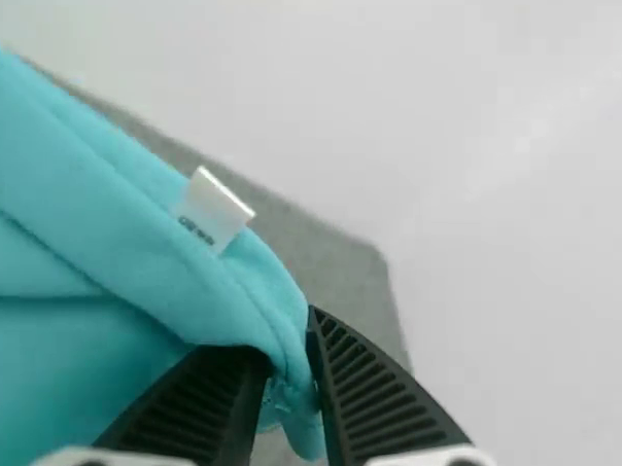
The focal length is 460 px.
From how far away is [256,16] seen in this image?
1.533 feet

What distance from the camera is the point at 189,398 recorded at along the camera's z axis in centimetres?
9.2

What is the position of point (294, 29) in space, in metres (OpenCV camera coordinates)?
(-0.017, -0.209, 0.479)

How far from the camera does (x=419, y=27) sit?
0.483 meters

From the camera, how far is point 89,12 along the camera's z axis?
0.449 m

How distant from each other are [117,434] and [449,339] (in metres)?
0.533

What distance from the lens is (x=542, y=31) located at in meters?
0.494

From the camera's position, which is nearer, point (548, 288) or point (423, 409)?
point (423, 409)

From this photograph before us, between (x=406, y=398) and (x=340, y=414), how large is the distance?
1.4cm

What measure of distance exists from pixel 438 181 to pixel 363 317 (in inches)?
8.67

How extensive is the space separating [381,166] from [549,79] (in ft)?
0.717

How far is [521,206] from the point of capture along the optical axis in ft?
1.832

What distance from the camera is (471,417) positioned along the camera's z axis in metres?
0.510

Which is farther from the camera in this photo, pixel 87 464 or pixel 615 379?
pixel 615 379

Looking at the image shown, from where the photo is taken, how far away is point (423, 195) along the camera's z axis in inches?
25.99

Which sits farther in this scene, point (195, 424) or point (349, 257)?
point (349, 257)

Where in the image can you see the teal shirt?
(100,276)

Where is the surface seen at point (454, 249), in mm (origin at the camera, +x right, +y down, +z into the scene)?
(190, 22, 607)
